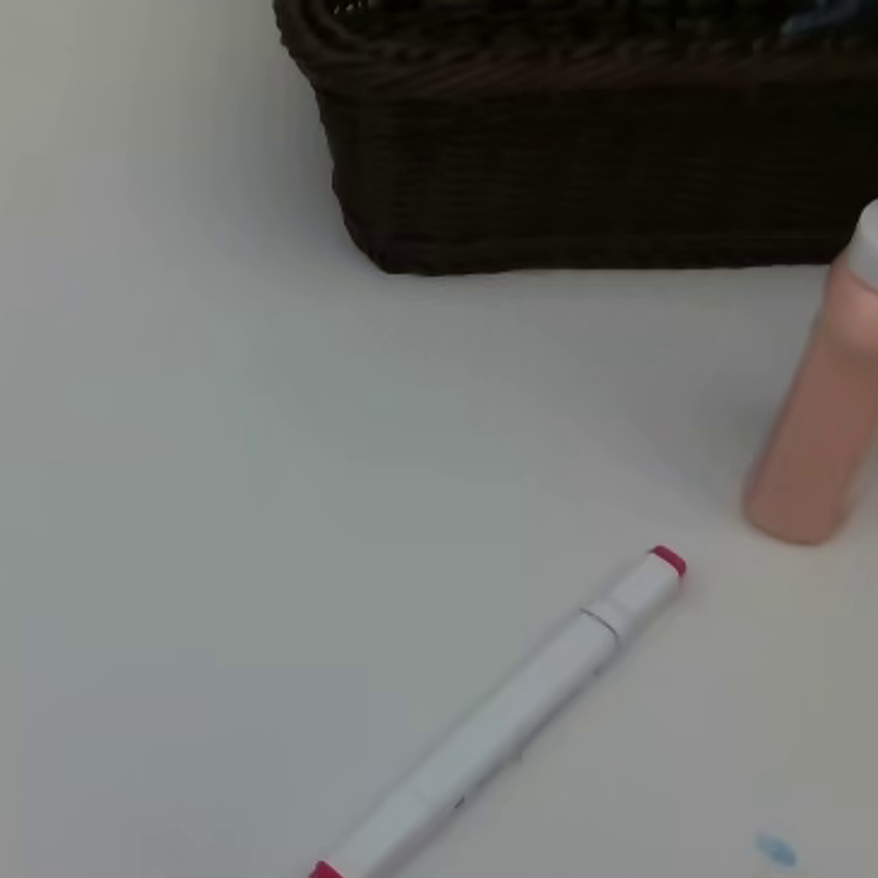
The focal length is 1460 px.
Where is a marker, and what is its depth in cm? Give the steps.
Pixel: (496, 732)
Endpoints: (477, 707), (519, 751)
Size in pixels = √((519 − 477)² + (751 − 707)²) = 61 px
Actual size ≈ 1.7 cm
Distance = focal length × actual size / size in pixels = 1460 × 1.7 / 61 = 40.7 cm
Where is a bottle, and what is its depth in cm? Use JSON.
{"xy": [855, 383], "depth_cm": 41.7}
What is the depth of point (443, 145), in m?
0.476
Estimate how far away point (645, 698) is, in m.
0.435
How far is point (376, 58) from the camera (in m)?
0.452
